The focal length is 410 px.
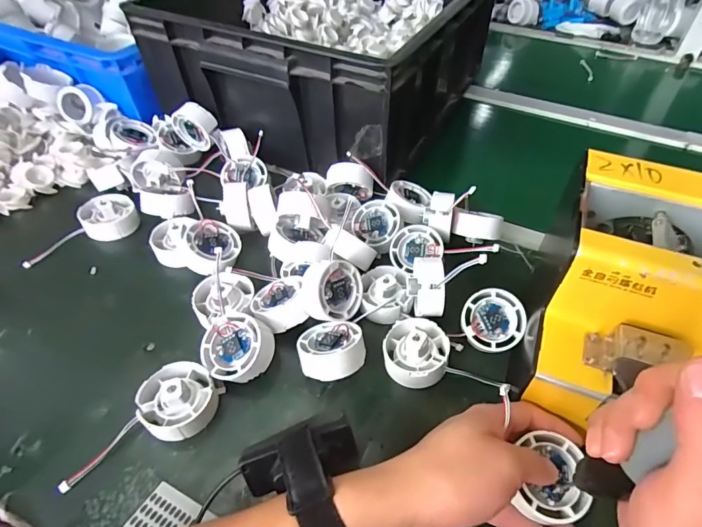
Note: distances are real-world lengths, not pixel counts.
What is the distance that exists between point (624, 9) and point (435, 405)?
1.079 m

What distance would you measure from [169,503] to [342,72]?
15.75 inches

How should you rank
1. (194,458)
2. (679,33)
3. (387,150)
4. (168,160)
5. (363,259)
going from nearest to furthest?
(194,458) → (363,259) → (387,150) → (168,160) → (679,33)

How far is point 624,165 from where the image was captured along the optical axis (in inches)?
11.92

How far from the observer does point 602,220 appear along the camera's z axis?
31.7 cm

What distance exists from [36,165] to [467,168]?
0.678 metres

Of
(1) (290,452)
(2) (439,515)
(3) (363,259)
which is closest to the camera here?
(2) (439,515)

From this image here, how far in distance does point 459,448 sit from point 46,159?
60.7 cm

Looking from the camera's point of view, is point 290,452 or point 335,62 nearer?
point 290,452

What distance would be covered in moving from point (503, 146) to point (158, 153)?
58.6 centimetres

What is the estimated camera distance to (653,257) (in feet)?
0.802

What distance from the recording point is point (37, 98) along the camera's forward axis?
58.0 centimetres

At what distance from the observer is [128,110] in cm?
58.7

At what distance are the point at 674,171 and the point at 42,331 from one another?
56.1 cm

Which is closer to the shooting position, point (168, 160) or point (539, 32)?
point (168, 160)

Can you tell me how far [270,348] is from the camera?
35.7cm

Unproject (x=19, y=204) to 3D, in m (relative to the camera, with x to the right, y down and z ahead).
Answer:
(-0.389, -0.069, 0.522)

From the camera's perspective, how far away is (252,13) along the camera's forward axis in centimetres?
63.6

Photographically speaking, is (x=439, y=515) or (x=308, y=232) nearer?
(x=439, y=515)

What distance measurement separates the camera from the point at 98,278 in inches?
17.84

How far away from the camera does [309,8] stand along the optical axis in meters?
0.671

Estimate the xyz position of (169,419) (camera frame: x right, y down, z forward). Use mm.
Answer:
(-135, 118, 324)

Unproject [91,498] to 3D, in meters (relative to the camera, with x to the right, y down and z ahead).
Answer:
(-0.178, 0.163, 0.302)
